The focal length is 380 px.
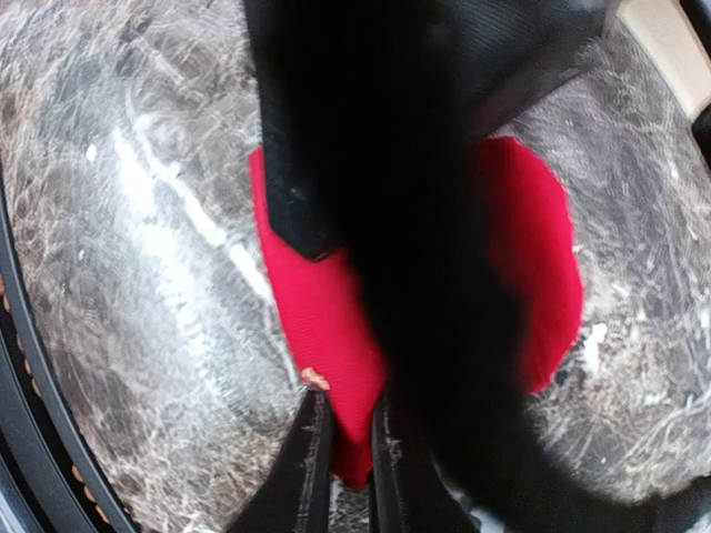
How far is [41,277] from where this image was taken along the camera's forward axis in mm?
99

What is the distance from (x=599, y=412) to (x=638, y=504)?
0.211 ft

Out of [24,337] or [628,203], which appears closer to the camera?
[24,337]

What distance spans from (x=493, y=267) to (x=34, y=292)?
15.1 cm

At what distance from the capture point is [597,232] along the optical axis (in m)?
0.116

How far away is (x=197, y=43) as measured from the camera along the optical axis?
0.358 feet

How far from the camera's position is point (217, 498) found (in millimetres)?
100

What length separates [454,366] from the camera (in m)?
0.110

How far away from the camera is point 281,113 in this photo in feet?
0.236

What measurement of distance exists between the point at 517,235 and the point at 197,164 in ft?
0.332

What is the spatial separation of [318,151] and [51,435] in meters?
0.128

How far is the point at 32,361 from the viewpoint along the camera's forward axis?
3.80 inches

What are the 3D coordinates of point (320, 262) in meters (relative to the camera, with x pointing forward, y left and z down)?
(0.094, 0.006, -0.001)

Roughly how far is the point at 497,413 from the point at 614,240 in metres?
0.077

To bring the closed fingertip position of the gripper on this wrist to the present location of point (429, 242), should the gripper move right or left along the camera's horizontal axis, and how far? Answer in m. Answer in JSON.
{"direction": "right", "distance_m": 0.024}

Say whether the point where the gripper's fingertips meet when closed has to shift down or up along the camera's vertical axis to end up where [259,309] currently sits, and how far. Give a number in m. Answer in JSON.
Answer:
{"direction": "up", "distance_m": 0.018}

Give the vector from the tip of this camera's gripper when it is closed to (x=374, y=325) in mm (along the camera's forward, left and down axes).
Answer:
(24, -7, -14)

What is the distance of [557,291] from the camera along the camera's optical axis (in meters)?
0.109

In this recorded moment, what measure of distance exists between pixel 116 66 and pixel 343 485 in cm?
16.1

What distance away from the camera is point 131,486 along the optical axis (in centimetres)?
9.7

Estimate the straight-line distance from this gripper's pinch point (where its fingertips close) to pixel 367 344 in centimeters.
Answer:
2.2

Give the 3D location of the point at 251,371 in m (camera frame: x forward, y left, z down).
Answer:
(0.104, 0.026, 0.030)

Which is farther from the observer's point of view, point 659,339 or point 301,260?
point 659,339

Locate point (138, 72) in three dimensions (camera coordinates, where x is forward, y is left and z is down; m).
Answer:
(0.107, 0.071, -0.067)
